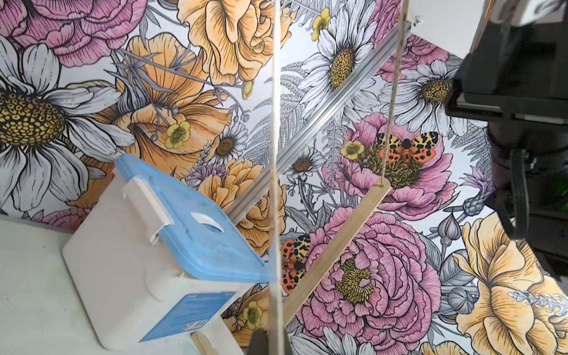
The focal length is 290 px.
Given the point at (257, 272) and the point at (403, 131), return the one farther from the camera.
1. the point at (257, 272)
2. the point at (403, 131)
2
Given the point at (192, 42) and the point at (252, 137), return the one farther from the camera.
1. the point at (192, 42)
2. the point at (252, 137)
2
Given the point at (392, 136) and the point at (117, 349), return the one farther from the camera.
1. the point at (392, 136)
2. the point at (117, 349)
1
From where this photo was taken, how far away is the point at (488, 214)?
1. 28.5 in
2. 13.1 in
1
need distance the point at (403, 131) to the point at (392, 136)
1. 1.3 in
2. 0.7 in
1
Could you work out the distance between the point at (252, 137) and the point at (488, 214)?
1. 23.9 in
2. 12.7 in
1
